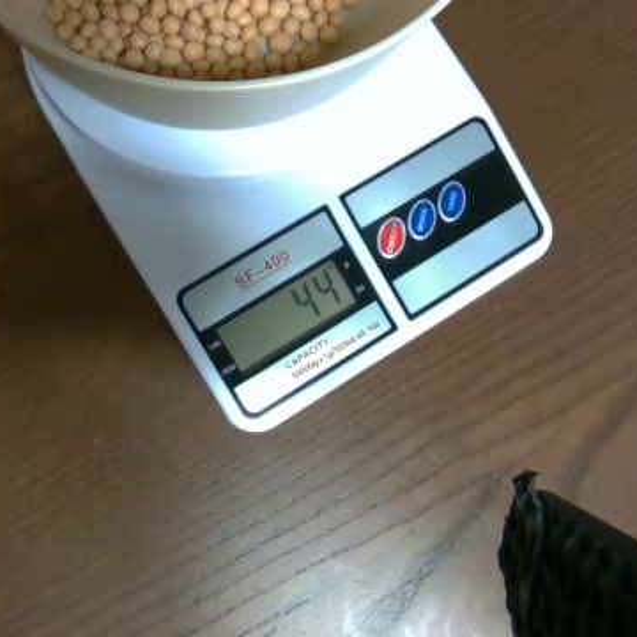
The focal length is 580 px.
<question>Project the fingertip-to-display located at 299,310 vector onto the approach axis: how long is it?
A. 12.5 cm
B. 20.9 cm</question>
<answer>A</answer>
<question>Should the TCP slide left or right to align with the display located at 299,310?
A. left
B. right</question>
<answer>B</answer>
